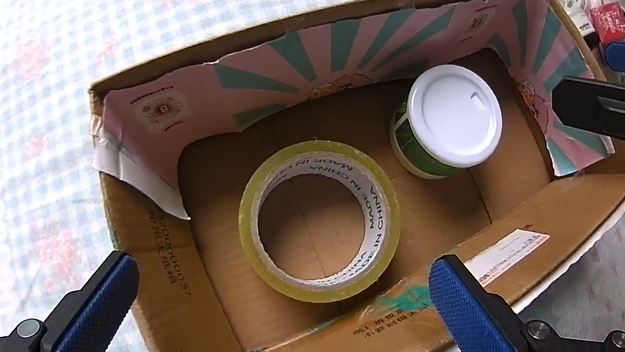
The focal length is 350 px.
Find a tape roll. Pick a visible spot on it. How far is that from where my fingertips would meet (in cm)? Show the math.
Where the fingertips would meet: pixel (284, 253), depth ≈ 13.1 cm
Tape roll: pixel (330, 159), depth ≈ 20.6 cm
Ahead = object depth - fingertip depth = 20.6 - 13.1 = 7.5 cm
Right of the fingertips ≈ 2.7 cm
Down from the fingertips ≈ -3.7 cm
Straight-line distance = sqrt(ahead^2 + right^2 + down^2) = sqrt(7.5^2 + 2.7^2 + (-3.7)^2) = 8.8 cm
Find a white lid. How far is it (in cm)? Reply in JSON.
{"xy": [454, 116], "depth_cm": 19.7}
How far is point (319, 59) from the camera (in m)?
0.201
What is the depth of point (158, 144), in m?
0.209
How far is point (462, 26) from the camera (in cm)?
20.9
